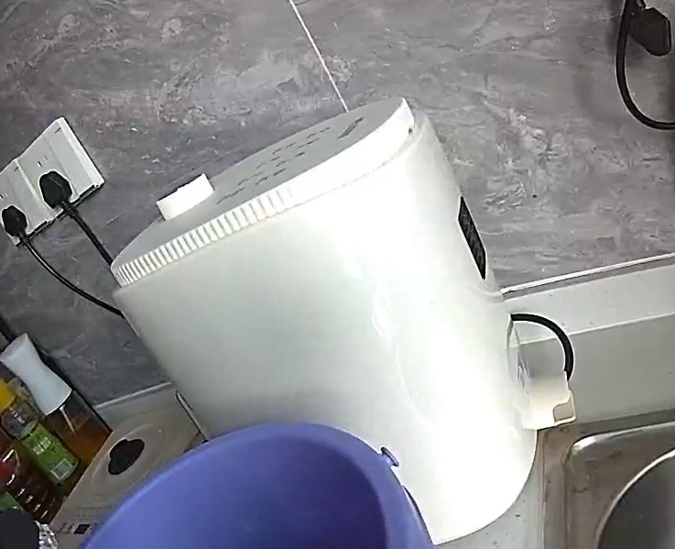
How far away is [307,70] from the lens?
0.452m

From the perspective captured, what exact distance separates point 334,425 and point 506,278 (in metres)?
0.260

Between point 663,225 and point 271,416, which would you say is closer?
point 271,416

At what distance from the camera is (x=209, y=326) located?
0.292m

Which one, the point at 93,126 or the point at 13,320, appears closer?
the point at 93,126

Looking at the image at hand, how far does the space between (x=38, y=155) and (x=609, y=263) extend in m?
0.578

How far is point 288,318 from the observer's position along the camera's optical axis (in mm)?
278

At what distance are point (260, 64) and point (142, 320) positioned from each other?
0.256 meters

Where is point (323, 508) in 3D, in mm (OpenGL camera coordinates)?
(-7, -107, -244)

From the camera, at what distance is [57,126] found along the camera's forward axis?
0.523m

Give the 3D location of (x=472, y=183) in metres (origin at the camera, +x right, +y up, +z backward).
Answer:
(0.110, 0.079, -0.461)

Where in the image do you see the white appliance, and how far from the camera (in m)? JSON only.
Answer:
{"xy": [331, 343], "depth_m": 0.280}

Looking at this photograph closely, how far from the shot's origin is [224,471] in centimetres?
26.3

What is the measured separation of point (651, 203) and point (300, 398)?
331 millimetres

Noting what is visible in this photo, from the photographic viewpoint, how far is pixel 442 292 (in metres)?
0.285

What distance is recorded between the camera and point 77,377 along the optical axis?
0.729 meters

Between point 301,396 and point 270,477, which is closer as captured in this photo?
point 270,477

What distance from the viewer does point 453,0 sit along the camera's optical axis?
0.393 metres
